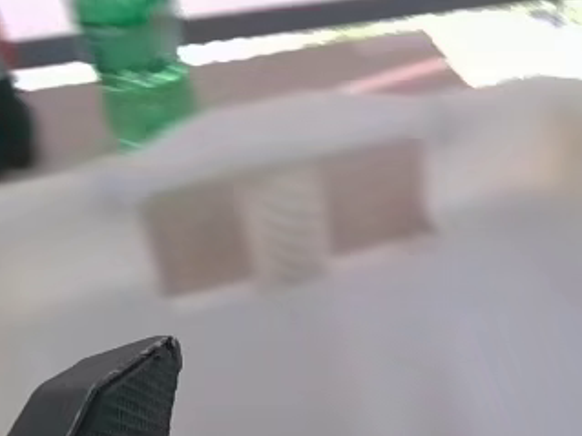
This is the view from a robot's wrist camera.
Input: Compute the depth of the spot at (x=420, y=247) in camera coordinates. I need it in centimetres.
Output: about 29.2 centimetres
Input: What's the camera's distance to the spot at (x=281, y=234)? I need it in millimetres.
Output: about 298 millimetres
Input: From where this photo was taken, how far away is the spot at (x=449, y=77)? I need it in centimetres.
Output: about 55.6 centimetres
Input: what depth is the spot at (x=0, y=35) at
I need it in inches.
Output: about 19.2 inches
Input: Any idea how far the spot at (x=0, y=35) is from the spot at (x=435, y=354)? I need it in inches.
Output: about 14.7 inches
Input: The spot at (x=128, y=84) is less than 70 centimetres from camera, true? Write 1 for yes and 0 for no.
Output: 1
